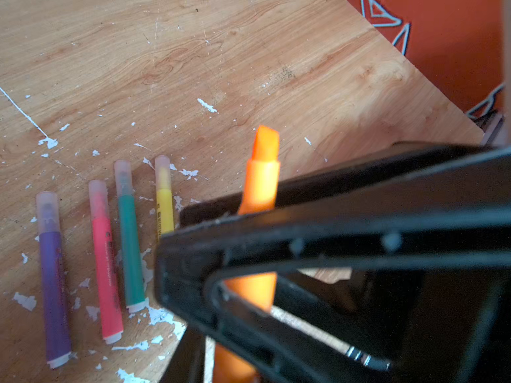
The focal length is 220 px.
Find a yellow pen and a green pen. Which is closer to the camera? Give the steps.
Yellow pen: pixel (163, 166), depth ≈ 23.7 cm
Green pen: pixel (132, 266), depth ≈ 20.1 cm
Comparison: 20.1 < 23.7
Closer: green pen
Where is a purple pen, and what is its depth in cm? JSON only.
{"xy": [54, 314], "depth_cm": 17.9}
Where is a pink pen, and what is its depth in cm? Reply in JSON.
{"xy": [101, 224], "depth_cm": 20.6}
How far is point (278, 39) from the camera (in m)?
0.350
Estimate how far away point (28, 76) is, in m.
0.249
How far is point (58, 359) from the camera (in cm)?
17.0
